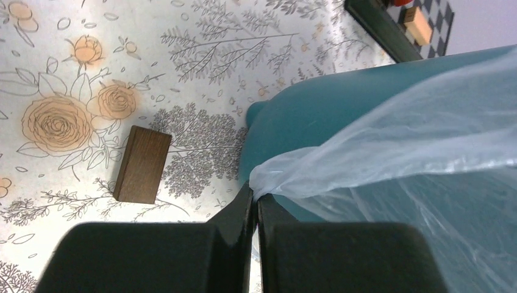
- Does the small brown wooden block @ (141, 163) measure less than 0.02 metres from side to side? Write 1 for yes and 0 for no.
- 0
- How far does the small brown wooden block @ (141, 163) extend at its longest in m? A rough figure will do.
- About 0.06 metres.
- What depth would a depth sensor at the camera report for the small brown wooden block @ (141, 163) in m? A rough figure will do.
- Estimated at 0.21 metres.
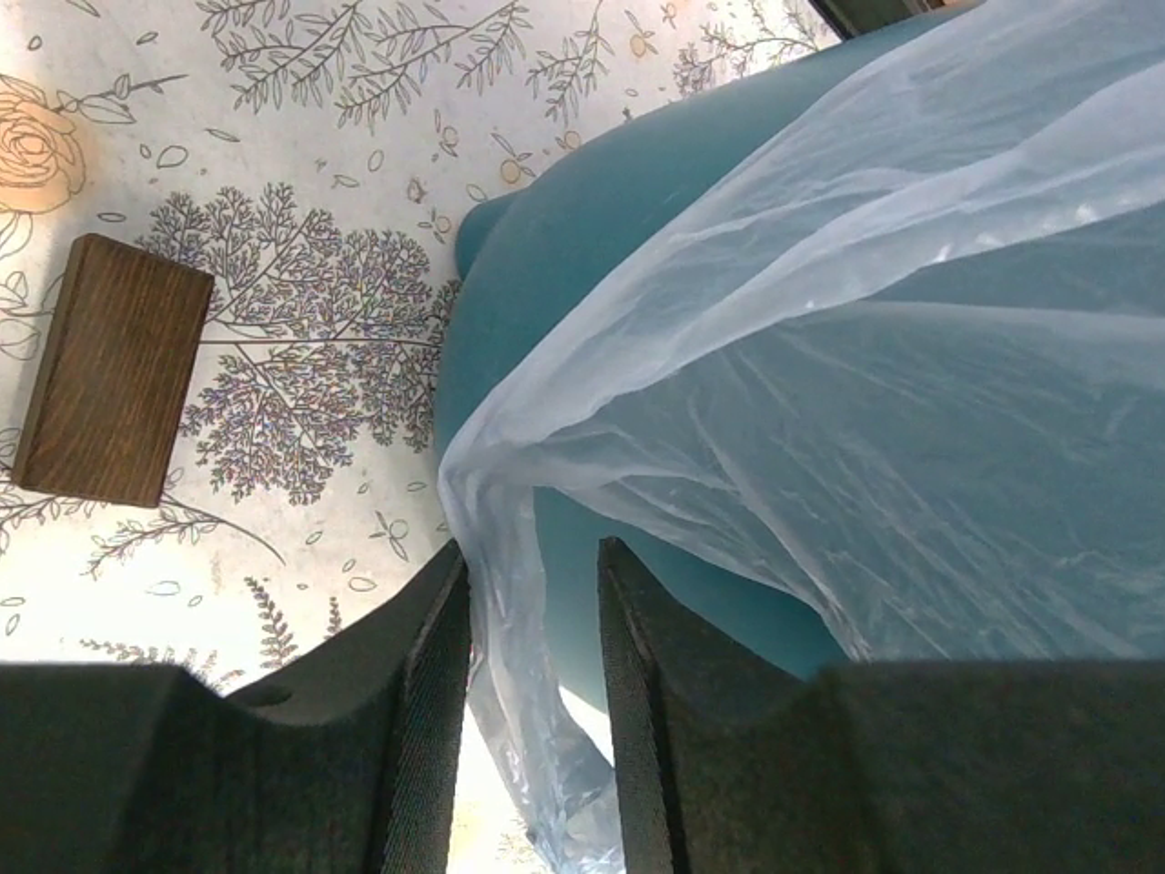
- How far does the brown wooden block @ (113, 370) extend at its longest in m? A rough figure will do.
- About 0.06 metres.
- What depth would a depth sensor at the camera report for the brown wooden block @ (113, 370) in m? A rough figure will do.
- Estimated at 0.18 metres.
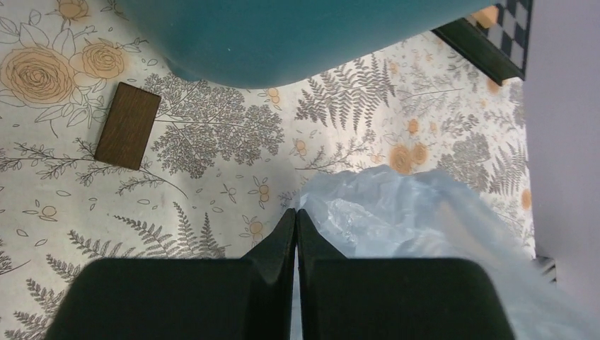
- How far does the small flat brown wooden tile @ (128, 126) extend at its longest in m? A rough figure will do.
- About 0.06 metres.
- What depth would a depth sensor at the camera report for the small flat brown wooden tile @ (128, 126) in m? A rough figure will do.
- Estimated at 0.22 metres.
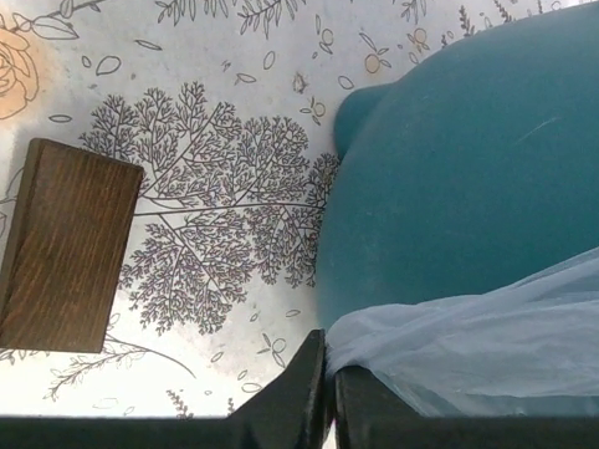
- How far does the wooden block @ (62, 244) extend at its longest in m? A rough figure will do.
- About 0.06 metres.
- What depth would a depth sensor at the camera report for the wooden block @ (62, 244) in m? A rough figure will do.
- Estimated at 0.15 metres.
